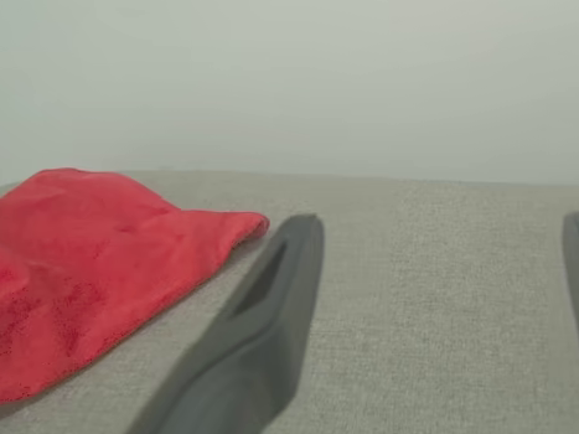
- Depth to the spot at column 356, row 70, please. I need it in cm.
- 64.5 cm
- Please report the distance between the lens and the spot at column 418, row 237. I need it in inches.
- 15.4 in
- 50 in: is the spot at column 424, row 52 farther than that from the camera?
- No
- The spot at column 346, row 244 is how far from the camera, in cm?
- 39.2 cm
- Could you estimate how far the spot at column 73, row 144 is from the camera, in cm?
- 79.6 cm
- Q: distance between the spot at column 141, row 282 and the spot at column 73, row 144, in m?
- 0.483 m
